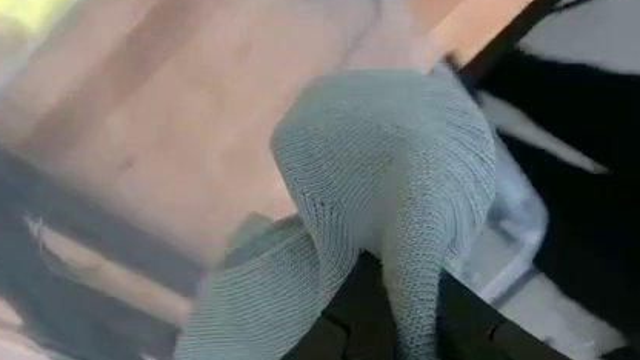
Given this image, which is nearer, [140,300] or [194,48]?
[194,48]

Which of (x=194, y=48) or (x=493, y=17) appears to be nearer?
(x=194, y=48)

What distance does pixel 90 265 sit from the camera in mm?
347

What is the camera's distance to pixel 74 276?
347 millimetres

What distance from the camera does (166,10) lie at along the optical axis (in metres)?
0.29

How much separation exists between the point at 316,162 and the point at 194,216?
259mm

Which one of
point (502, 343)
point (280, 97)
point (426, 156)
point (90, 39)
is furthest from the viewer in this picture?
point (280, 97)

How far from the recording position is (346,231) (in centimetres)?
11.0

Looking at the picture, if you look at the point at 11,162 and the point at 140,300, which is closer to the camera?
the point at 11,162

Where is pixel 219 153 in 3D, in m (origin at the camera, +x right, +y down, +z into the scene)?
(-0.067, -0.018, 0.341)

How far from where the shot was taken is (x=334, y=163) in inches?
4.48

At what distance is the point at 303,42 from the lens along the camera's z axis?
324 mm

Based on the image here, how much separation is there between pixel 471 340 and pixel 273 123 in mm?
290

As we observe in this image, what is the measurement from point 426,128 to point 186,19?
0.22 metres

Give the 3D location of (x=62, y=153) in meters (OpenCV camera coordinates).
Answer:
(-0.152, -0.016, 0.304)

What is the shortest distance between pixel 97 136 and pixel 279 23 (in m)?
0.13

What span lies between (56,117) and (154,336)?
19.0 centimetres

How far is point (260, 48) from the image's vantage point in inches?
12.46

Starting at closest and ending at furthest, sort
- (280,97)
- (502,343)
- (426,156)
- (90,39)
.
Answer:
(502,343)
(426,156)
(90,39)
(280,97)

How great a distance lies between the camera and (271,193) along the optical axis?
0.37 meters

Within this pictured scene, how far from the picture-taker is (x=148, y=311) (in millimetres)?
383

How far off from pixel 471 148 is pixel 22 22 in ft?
0.84

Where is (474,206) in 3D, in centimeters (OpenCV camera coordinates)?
(3.3, 0.6, 10.5)
